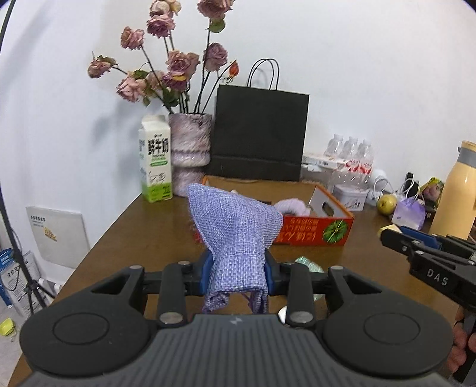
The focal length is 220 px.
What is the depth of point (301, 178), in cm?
65.7
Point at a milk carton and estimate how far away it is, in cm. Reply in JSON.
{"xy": [154, 133], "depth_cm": 53.1}
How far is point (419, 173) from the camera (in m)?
0.752
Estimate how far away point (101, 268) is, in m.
0.318
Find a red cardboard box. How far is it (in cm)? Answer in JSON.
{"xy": [327, 225], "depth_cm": 42.6}
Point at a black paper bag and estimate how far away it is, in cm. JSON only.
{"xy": [258, 133], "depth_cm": 59.1}
